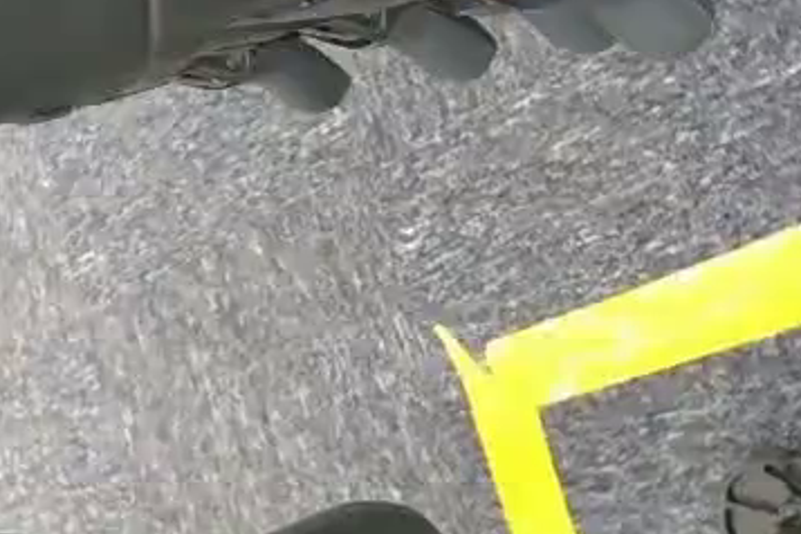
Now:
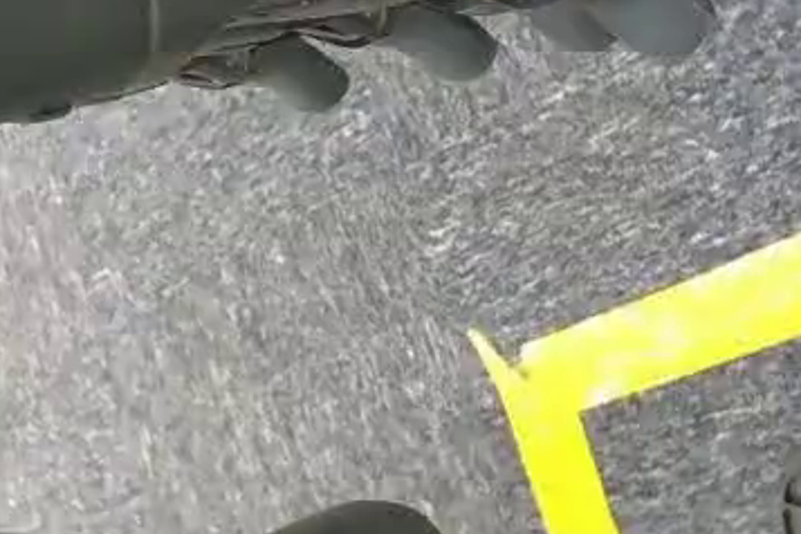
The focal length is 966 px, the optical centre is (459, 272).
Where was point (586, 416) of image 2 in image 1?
[545, 411]
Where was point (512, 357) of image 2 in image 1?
[477, 353]
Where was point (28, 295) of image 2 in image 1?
[15, 275]
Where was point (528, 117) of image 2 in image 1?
[495, 122]
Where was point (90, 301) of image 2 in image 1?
[76, 283]
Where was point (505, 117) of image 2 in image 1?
[475, 121]
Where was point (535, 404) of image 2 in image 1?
[498, 400]
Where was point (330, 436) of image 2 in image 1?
[303, 422]
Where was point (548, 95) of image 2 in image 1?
[515, 101]
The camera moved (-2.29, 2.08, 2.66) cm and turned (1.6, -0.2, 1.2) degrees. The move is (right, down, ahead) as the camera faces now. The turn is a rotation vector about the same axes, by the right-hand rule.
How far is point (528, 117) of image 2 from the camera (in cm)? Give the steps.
Same point in image 1: (495, 122)
Lens distortion: small
With the camera's turn undone = (495, 122) rotated by (-1.6, 0.2, -1.2) degrees = (495, 149)
Parallax in x = 495 - 528 = -33 px
Pixels from centre = 495 - 459 = 36 px
Depth = (focal length * move right - pixels from centre * move ahead) / parallax = (966 * (-2.29) - 36 * 2.66) / (-33) = (-2212.14 - 95.76) / (-33) = -2307.9 / (-33) = 69.9 cm
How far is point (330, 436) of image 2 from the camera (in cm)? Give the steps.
Same point in image 1: (303, 422)
Lens distortion: small
With the camera's turn undone = (303, 422) rotated by (-1.6, 0.2, -1.2) degrees = (309, 453)
Parallax in x = 309 - 330 = -21 px
Pixels from centre = 309 - 459 = -150 px
Depth = (focal length * move right - pixels from centre * move ahead) / parallax = (966 * (-2.29) - (-150) * 2.66) / (-21) = (-2212.14 - (-399)) / (-21) = -1813.14 / (-21) = 86.3 cm
